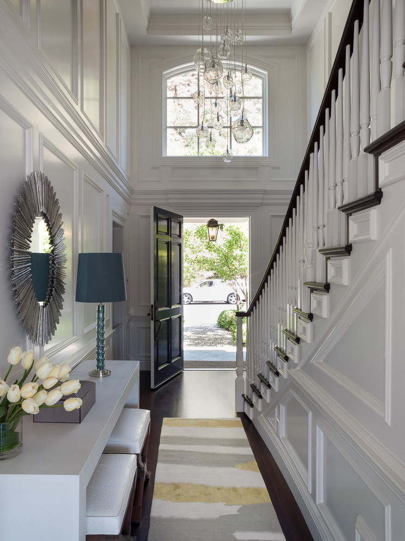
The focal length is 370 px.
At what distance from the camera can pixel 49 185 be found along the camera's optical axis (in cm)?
214

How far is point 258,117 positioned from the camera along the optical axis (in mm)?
5754

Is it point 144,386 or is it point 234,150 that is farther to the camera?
point 234,150

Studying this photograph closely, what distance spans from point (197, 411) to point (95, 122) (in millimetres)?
3034

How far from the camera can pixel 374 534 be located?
4.69 ft

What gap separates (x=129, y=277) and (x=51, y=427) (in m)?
4.06

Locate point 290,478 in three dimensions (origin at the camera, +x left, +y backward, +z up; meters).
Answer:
(-0.59, -2.47, -1.39)

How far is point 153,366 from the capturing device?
15.1 ft

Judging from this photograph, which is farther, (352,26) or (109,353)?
(109,353)

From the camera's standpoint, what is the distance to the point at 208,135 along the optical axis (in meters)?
3.67

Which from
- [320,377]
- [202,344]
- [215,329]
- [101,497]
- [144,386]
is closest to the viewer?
[101,497]

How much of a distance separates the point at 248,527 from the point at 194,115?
5.37 m

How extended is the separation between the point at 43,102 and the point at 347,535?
8.75 feet

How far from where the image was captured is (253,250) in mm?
5586

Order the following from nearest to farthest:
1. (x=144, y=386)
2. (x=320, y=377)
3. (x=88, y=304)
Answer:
(x=320, y=377), (x=88, y=304), (x=144, y=386)

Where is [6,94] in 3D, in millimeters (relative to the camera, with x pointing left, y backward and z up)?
(890, -1682, 799)

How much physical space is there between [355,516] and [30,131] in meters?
2.40

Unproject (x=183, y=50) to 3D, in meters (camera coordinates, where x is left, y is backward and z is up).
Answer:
(0.28, -5.58, 3.31)

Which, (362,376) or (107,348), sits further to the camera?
(107,348)

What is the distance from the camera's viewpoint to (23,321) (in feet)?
6.04

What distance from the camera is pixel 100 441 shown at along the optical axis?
1477mm

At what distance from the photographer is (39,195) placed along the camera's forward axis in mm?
1980

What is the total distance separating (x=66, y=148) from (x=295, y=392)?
7.38 feet
